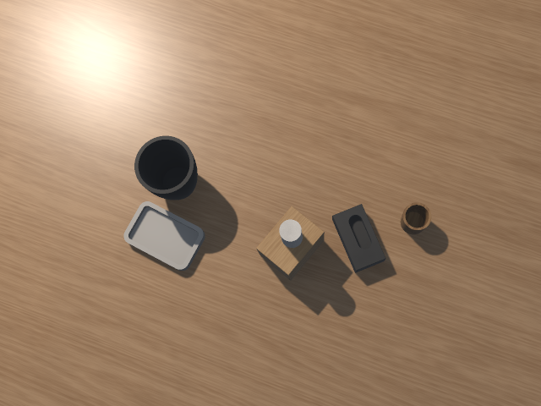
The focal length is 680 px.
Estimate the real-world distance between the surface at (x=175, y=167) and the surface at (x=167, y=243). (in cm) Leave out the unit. 11
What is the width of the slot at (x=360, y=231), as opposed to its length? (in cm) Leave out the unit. 2
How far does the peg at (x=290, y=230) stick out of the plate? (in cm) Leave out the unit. 5
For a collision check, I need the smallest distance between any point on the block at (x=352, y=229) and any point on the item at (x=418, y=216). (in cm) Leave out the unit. 4
